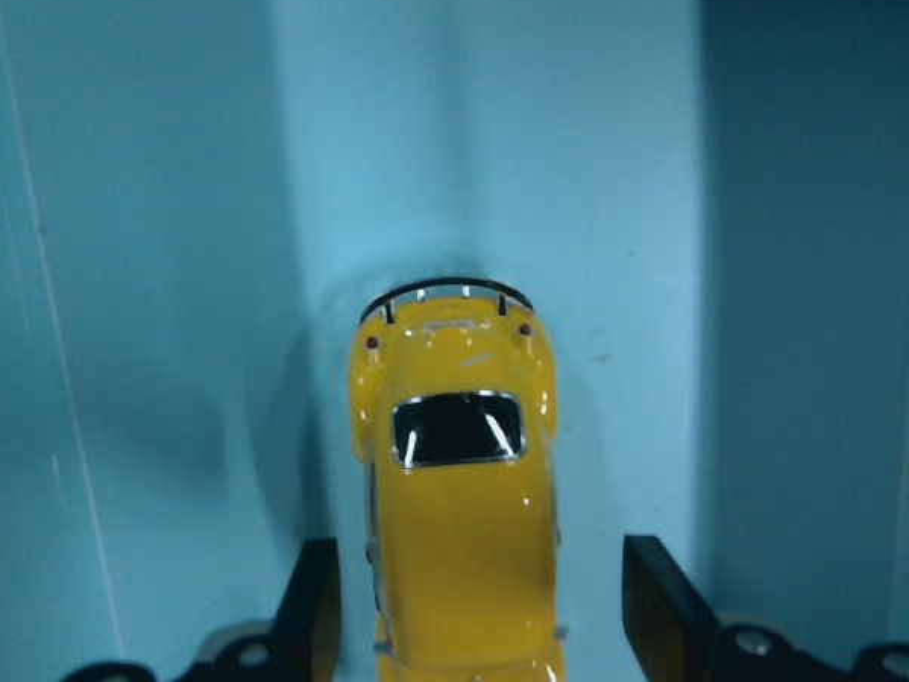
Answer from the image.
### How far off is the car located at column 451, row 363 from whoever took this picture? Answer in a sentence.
I'd say 14.7 cm.

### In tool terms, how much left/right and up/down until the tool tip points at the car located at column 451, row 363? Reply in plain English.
0.7 cm to the left and 4.9 cm up to line up with the car located at column 451, row 363.

